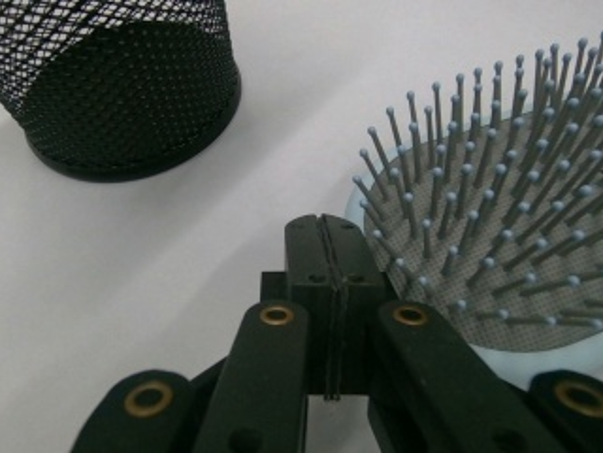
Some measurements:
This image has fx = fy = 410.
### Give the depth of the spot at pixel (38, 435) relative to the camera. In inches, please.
about 3.7 inches

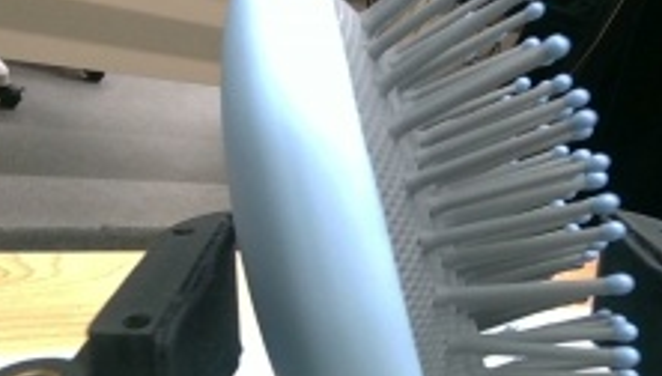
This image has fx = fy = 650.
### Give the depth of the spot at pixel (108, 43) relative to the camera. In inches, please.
about 50.3 inches

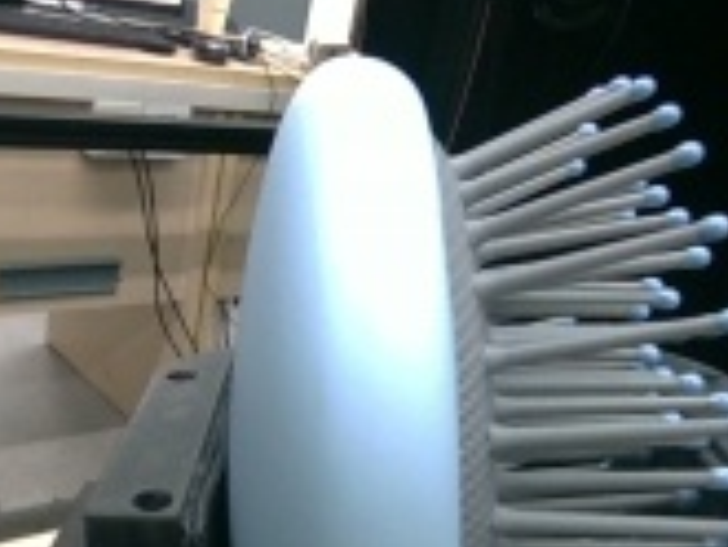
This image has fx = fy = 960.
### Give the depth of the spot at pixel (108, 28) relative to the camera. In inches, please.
about 65.7 inches

